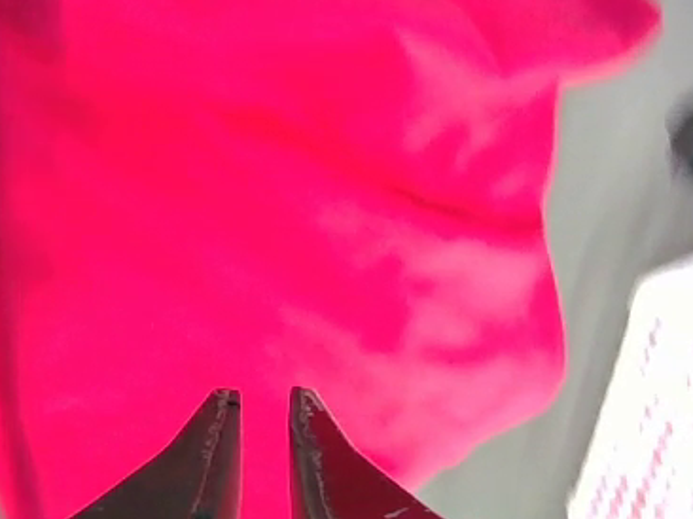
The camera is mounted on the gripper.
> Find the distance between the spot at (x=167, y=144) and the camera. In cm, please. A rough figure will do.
17 centimeters
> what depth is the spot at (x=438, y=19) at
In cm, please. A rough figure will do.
21 centimeters
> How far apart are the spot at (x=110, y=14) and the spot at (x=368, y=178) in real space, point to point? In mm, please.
88 millimeters
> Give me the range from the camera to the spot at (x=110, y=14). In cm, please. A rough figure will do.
16 centimeters
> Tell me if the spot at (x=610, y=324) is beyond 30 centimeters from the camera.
yep
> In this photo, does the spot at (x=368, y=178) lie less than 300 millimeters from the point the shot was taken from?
yep
